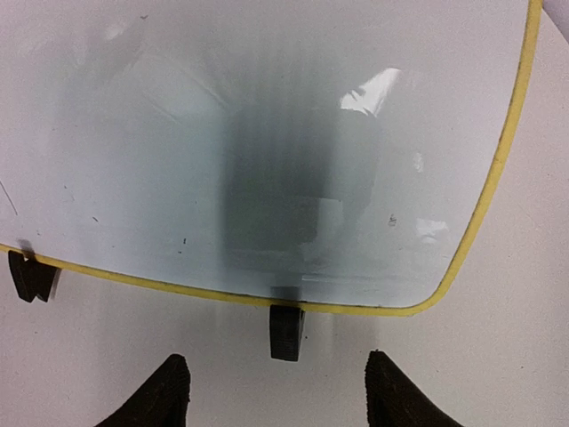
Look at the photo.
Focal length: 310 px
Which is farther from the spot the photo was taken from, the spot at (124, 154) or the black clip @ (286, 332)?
the black clip @ (286, 332)
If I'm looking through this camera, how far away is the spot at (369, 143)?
9.4 cm
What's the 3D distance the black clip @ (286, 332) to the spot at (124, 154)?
10.0 cm
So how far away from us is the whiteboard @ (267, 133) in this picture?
9.4 cm
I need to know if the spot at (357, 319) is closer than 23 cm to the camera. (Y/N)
Y
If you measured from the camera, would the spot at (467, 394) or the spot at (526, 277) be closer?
the spot at (467, 394)
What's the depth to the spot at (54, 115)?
9.2 cm
